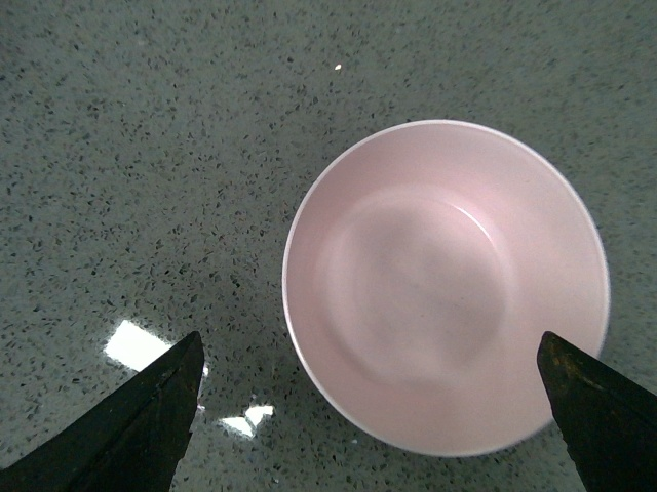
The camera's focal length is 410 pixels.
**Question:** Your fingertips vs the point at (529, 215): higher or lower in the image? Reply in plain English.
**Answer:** The fingertips are lower in the image.

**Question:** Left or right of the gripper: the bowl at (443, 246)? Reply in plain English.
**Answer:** That's right.

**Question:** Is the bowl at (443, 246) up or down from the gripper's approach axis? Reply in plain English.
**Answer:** Move down.

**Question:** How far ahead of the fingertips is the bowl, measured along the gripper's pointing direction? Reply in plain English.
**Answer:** It's 9.1 centimetres.

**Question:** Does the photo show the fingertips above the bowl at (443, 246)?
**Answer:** No.

